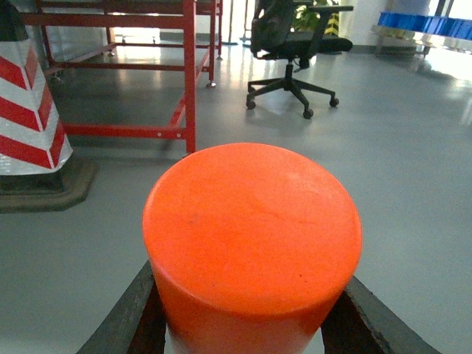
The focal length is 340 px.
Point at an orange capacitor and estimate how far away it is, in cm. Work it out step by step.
Pixel: (252, 230)
Edges: (158, 289), (361, 234)
Size in the image = √((361 - 158)² + (289 - 234)²) = 210 px
Physical size ≈ 4.2 cm
Depth = focal length · physical size / size in the image = 340 · 4.2 / 210 = 6.8 cm
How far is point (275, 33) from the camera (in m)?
1.936
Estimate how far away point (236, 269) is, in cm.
6.2
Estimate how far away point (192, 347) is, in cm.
7.7
